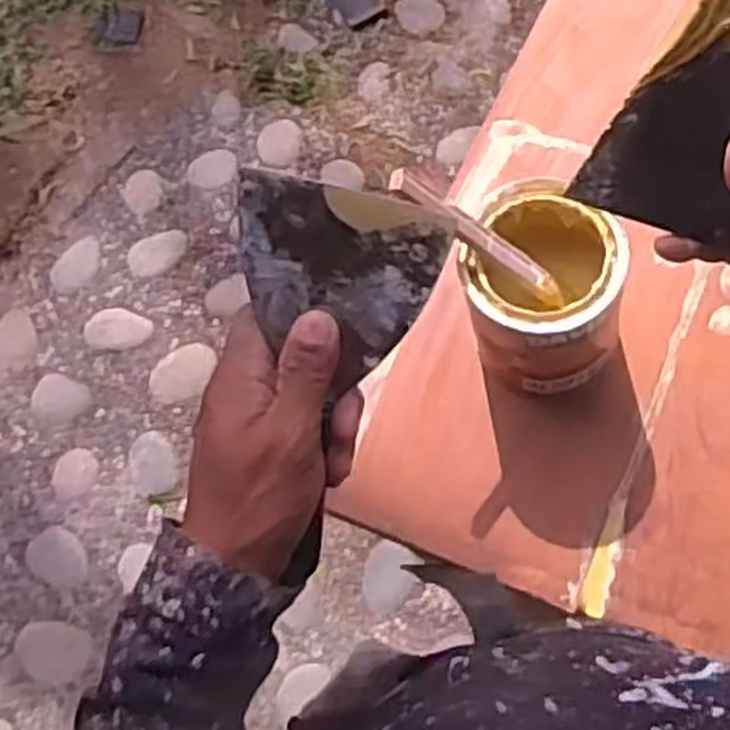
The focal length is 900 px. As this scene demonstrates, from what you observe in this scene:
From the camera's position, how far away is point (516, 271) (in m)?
0.584

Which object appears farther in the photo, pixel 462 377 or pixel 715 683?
pixel 462 377

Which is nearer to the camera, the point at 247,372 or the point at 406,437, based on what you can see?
the point at 247,372

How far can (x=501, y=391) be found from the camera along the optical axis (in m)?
0.672

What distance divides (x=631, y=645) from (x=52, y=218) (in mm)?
1800

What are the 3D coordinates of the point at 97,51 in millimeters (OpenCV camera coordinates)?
(-615, -747, 2229)

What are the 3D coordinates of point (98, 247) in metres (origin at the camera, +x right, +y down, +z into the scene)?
(-0.533, -0.253, 1.991)

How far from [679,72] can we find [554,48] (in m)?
0.465

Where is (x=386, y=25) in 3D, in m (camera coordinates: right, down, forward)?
(0.052, -0.793, 2.067)

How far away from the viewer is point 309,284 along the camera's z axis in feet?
1.410

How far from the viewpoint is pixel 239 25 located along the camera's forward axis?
2141 mm

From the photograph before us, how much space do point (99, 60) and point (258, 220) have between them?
1.993 meters

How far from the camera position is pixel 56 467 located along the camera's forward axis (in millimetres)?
1826

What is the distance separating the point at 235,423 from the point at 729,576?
37.8 cm

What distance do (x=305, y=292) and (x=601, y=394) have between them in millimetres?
308

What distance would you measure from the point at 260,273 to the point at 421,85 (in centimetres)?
167.3

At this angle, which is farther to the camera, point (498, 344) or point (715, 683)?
point (498, 344)

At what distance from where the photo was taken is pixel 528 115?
764mm

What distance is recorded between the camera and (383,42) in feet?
6.728

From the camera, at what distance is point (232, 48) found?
2118 mm

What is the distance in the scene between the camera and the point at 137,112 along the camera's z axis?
212.5 cm
